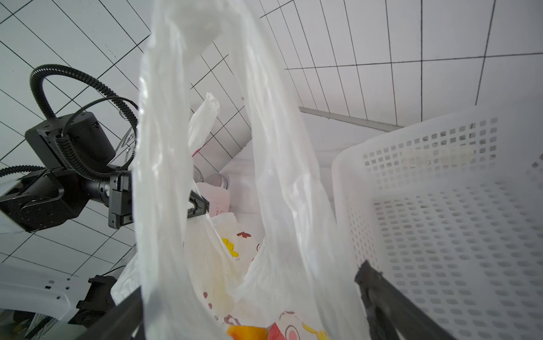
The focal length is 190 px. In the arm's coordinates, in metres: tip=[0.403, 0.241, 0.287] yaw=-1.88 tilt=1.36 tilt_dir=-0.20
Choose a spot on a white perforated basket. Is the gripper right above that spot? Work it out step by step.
White perforated basket: at (440, 206)
Where the gripper would land: below the picture
Gap right in the picture ~ 0.191 m
Gap up in the picture ~ 0.163 m
Picture right, in the arm's axes = (cos(yaw), sin(yaw)) = (cos(-1.88), sin(-1.88)) = (-0.304, -0.953)
Picture up, in the arm's axes = (-sin(yaw), cos(yaw)) = (0.953, -0.304)
Move = gap right * picture right + gap up * picture up = 0.191 * (-0.304, -0.953) + 0.163 * (0.953, -0.304) = (0.097, -0.232) m
Target = tip + move = (0.403, 0.241) + (0.097, -0.232) = (0.500, 0.009) m
Length of the move = sqrt(0.097**2 + (-0.232)**2) = 0.251 m
Lined up (within 0.02 m)? 0.251 >= 0.02, so no
